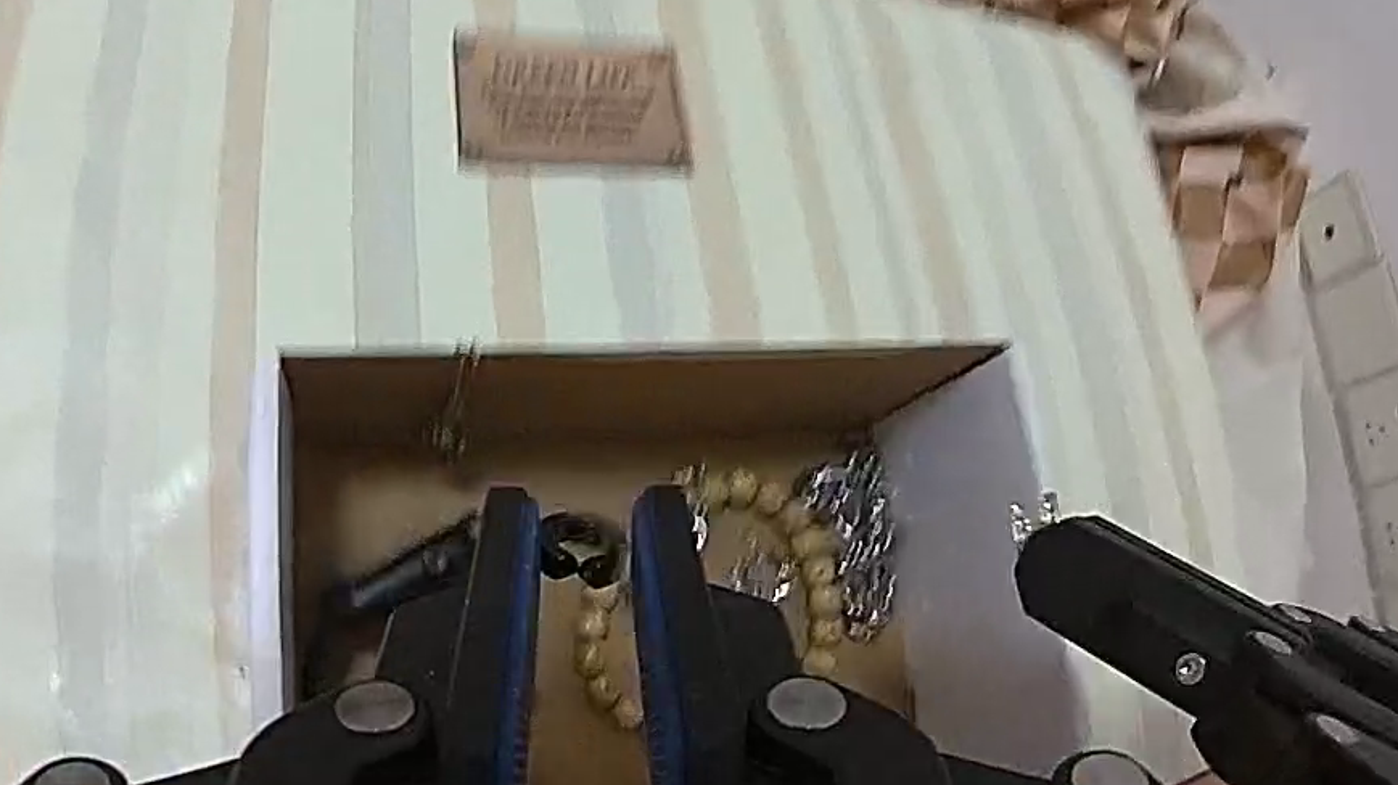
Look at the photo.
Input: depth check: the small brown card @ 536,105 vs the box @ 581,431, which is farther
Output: The farther one is the small brown card.
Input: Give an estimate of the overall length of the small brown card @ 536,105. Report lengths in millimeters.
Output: It's 73 millimeters long.
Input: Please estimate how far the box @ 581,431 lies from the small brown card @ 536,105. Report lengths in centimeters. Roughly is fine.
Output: Roughly 11 centimeters.
